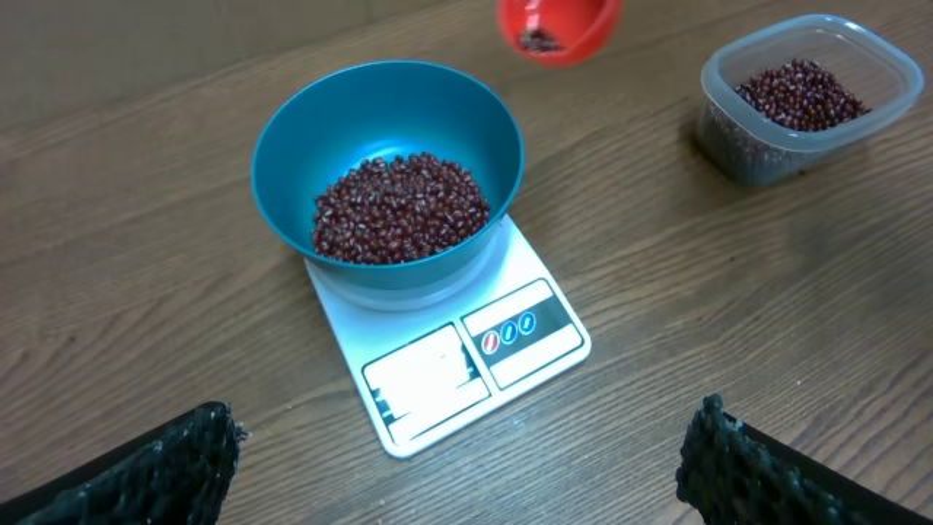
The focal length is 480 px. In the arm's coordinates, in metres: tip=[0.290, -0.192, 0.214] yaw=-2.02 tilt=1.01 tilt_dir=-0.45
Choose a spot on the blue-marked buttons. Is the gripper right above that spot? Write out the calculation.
Blue-marked buttons: pixel (508, 334)
Going straight down, the gripper lands at: (464, 514)
Offset right in the image: about 0.027 m
Offset up in the image: about 0.106 m
Image right, in the arm's axes = (cos(yaw), sin(yaw)) = (cos(-2.02), sin(-2.02)) = (-0.434, -0.901)
Image up, in the arm's axes = (-sin(yaw), cos(yaw)) = (0.901, -0.434)
Move = offset right * image right + offset up * image up = 0.027 * (-0.434, -0.901) + 0.106 * (0.901, -0.434) = (0.084, -0.070) m
Goal = tip + move = (0.290, -0.192) + (0.084, -0.070) = (0.374, -0.262) m
Length of the move = sqrt(0.084^2 + (-0.070)^2) = 0.109 m
Lined up (within 0.02 m)? 0.109 >= 0.02, so no
